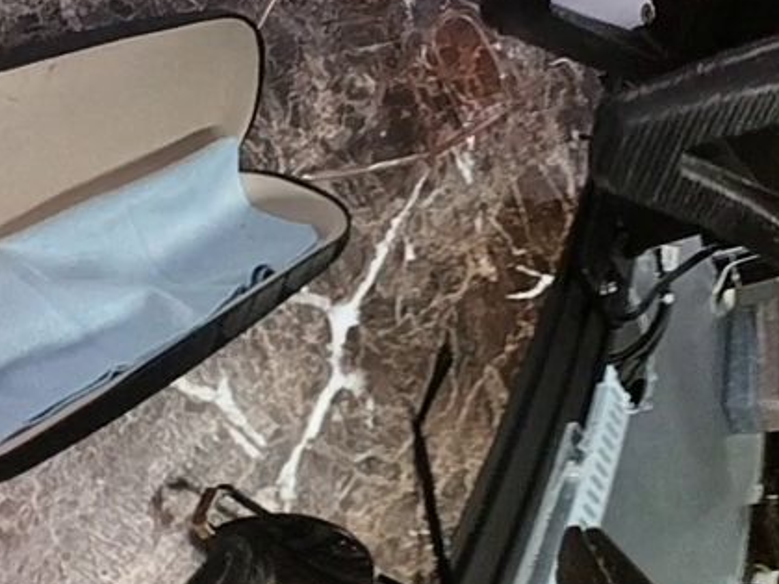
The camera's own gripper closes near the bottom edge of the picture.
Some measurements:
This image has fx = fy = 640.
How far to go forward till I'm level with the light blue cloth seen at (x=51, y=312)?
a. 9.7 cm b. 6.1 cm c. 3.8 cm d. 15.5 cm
b
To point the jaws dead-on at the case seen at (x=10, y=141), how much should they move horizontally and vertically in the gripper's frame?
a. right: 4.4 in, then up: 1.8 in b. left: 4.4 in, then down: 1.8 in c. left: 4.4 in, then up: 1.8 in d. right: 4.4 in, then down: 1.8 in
c
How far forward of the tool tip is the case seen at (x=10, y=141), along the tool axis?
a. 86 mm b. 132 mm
a
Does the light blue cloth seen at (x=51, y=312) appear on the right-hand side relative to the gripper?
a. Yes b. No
b
